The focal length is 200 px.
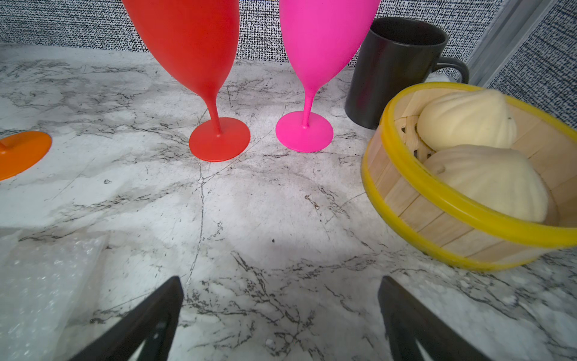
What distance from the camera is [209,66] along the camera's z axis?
6.49 inches

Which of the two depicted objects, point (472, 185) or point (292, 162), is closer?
point (472, 185)

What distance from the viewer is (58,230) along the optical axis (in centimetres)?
18.3

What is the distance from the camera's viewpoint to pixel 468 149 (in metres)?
0.16

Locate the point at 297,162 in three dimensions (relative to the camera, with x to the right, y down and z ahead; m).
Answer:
(0.019, -0.014, 0.235)

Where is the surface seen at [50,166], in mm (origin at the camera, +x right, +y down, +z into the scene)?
(-262, -9, 229)

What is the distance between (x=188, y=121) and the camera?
0.912ft

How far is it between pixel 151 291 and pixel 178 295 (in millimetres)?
85

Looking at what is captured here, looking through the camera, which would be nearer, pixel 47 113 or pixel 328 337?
pixel 328 337

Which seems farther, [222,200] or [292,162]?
[292,162]

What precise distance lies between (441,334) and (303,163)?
183 millimetres

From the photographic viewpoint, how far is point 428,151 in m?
0.22

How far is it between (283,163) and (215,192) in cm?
8.1

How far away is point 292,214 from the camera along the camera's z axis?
7.67 inches

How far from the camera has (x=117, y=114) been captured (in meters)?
0.29

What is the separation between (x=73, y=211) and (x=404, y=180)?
11.84 inches

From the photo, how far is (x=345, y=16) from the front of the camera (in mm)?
150

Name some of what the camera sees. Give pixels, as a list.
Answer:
- pink glass [321,40]
